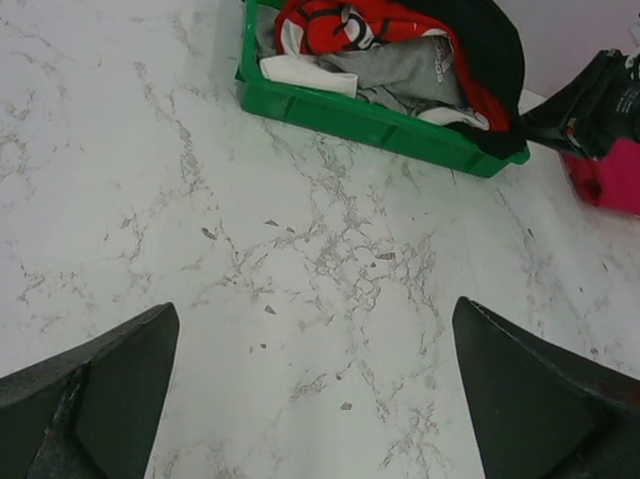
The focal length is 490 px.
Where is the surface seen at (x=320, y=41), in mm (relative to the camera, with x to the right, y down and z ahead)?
(0, -209, 514)

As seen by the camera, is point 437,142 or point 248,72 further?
point 437,142

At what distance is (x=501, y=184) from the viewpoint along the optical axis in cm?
65.6

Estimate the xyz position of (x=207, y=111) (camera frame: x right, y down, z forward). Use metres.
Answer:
(-0.118, -0.135, 0.512)

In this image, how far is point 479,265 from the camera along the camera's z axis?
21.89 inches

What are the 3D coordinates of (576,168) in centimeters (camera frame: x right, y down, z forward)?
(38.6, -10.8, 72.7)

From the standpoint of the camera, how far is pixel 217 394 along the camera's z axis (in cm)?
36.5

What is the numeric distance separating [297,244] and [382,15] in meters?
0.257

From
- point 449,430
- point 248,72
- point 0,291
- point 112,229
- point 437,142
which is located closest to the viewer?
point 0,291

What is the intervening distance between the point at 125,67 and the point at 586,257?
614 mm

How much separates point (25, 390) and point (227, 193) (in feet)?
1.293

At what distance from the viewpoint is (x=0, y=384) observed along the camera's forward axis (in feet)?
0.276

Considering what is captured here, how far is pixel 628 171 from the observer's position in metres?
0.718

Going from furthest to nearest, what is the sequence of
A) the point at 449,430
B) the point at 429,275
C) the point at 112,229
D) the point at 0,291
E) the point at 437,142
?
the point at 437,142
the point at 429,275
the point at 449,430
the point at 112,229
the point at 0,291

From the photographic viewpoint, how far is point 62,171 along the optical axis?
0.409 m

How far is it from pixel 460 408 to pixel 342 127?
0.324m

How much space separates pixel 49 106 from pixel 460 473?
0.491 metres

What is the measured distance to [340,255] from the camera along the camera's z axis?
483mm

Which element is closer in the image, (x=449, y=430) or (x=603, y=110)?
(x=449, y=430)

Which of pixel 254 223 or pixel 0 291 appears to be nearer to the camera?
pixel 0 291

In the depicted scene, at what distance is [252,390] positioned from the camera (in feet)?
1.238

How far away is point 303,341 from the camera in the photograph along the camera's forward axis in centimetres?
41.7

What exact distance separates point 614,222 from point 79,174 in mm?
723
